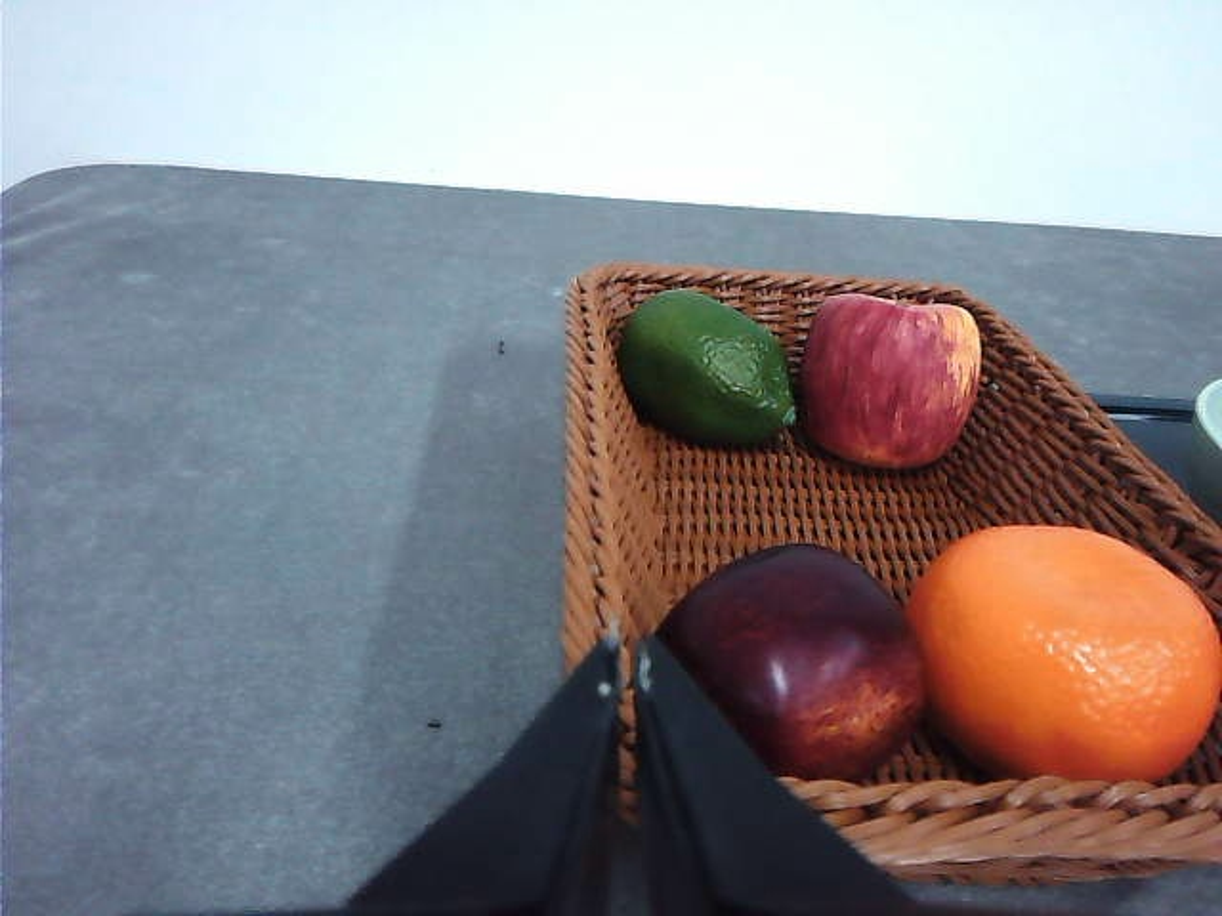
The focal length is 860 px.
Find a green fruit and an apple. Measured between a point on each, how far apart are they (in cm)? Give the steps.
Green fruit: pixel (701, 371), depth ≈ 35.0 cm
Apple: pixel (888, 367), depth ≈ 33.3 cm
Gap in the image plane ≈ 7.0 cm
Depth gap = 35.0 − 33.3 = 1.7 cm
Straight-line distance = √(gap in the image plane² + depth gap²) = √(7.0² + 1.7²) = 7.2 cm
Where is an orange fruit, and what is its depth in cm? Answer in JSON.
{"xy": [1072, 653], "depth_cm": 20.9}
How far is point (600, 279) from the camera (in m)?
0.391
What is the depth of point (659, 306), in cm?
37.0
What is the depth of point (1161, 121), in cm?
70.2
